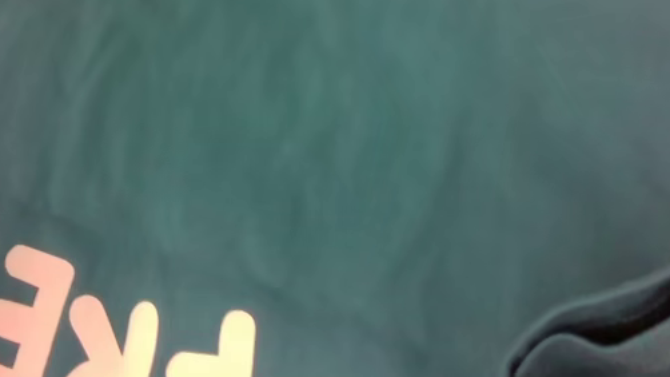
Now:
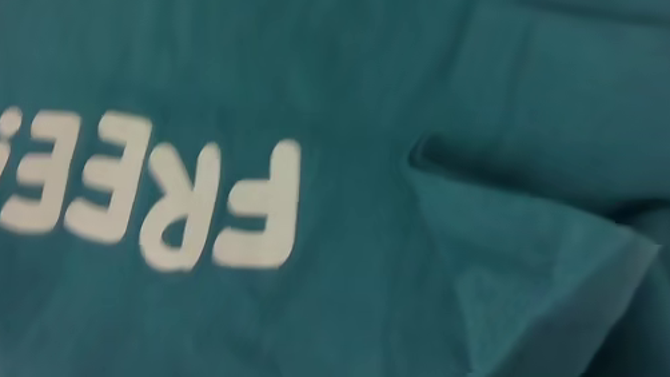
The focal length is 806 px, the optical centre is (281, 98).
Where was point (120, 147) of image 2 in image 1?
[32, 292]
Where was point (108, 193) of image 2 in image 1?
[14, 347]
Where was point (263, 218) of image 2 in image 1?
out of view
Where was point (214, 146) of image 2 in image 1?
[150, 305]
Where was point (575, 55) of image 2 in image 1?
[569, 260]
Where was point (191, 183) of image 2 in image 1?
[120, 349]
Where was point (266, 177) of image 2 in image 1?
[213, 352]
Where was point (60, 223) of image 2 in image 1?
out of view
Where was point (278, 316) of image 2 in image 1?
out of view
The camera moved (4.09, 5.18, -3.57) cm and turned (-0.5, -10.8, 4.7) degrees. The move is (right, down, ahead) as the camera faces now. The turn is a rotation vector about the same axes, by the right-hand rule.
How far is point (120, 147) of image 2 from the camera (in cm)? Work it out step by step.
In image 1: (32, 292)
Lens distortion: small
Without the rotation = (32, 292) rotated by (0.5, 10.8, -4.7) degrees = (207, 290)
Disparity in y = 290 - 147 = 143 px
Pixels from centre = 290 - 98 = 192 px
Depth = (focal length · move down - pixels from centre · move ahead) / disparity = (806 · 5.18 - 192 · (-3.57)) / 143 = (4175.08 - (-685.44)) / 143 = 4860.52 / 143 = 34.0 cm
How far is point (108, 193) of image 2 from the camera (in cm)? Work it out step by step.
In image 1: (14, 347)
Lens distortion: small
Without the rotation = (14, 347) rotated by (0.5, 10.8, -4.7) degrees = (195, 344)
Disparity in y = 344 - 193 = 151 px
Pixels from centre = 344 - 98 = 246 px
Depth = (focal length · move down - pixels from centre · move ahead) / disparity = (806 · 5.18 - 246 · (-3.57)) / 151 = (4175.08 - (-878.22)) / 151 = 5053.3 / 151 = 33.5 cm
